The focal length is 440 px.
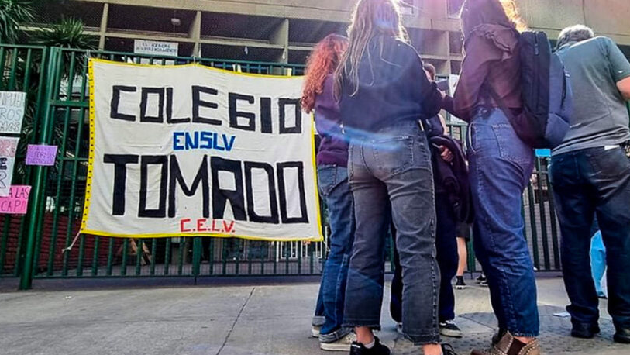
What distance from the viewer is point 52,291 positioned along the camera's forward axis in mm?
4486

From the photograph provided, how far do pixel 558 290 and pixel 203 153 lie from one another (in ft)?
12.8

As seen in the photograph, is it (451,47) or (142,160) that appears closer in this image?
(142,160)

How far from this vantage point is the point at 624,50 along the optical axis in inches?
636

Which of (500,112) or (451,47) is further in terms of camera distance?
(451,47)

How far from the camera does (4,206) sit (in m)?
4.52

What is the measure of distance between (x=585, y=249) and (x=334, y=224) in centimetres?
150

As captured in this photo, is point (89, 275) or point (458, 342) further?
point (89, 275)

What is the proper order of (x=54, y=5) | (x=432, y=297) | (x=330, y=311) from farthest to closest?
(x=54, y=5)
(x=330, y=311)
(x=432, y=297)

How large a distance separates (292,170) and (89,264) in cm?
577

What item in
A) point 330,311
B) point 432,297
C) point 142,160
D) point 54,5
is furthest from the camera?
point 54,5

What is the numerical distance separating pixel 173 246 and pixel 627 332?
964cm

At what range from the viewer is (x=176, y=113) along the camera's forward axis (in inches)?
193

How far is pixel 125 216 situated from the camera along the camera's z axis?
4662mm

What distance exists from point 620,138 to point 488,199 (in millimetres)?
1048

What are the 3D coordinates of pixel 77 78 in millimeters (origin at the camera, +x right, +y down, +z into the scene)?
(-5685, -2369, 10498)

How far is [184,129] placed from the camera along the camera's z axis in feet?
15.9

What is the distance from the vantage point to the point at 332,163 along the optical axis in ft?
8.31

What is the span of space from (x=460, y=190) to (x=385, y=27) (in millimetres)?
942

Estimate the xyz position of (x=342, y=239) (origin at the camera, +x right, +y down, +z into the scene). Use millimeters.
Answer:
(154, 350, 2479)

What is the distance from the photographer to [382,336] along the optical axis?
2.61 m

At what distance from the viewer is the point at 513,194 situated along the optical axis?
6.65ft

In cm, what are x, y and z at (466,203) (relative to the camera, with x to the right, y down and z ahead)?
(80, 14, 229)
